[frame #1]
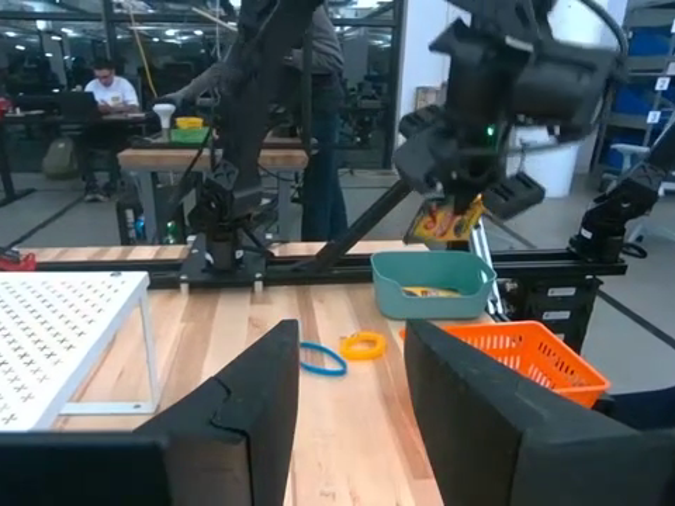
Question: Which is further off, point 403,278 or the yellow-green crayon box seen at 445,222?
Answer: point 403,278

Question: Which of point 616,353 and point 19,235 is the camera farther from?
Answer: point 19,235

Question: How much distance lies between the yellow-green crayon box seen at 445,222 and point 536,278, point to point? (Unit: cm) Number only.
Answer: 32

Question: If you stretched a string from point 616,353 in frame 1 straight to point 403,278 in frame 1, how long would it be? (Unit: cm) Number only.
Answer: 191

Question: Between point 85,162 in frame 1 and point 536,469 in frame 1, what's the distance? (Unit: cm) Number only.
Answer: 458

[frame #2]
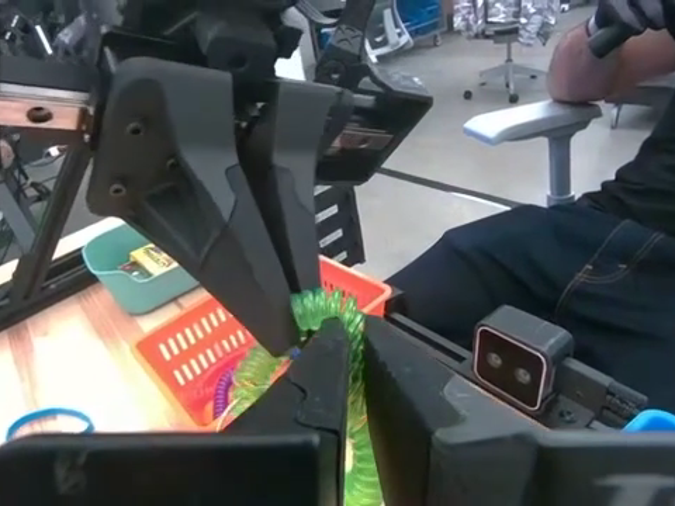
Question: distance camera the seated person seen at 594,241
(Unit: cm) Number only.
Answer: 65

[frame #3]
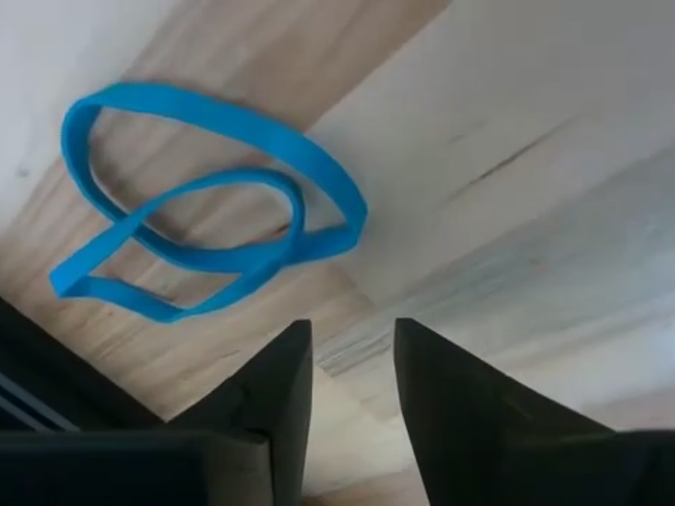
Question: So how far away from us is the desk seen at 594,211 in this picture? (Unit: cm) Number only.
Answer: 9

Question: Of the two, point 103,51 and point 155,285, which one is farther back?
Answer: point 155,285

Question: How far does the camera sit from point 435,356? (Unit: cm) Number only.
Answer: 8

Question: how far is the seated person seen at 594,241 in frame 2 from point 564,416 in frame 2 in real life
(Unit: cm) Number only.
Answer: 46

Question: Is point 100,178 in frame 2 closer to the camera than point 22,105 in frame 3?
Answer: No

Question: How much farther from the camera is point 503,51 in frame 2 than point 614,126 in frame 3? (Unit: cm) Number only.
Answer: 421

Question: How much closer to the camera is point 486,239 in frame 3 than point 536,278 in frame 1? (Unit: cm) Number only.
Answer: 64

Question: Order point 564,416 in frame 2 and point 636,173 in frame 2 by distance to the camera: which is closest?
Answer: point 564,416 in frame 2

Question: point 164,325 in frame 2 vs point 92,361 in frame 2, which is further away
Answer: point 92,361 in frame 2

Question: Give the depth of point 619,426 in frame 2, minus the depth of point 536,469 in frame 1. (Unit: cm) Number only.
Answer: 19

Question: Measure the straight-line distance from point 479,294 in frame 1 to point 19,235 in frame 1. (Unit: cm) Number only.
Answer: 337

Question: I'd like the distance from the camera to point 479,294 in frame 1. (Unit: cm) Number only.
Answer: 59

